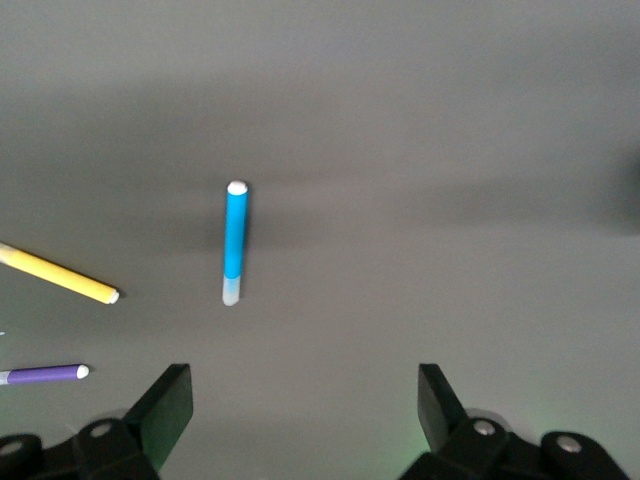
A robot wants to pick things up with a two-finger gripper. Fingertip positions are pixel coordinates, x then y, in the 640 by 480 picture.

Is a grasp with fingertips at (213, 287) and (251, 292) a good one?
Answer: No

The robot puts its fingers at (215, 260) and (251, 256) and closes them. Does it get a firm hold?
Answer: Yes

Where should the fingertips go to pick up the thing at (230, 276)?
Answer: [[214, 241], [255, 247]]

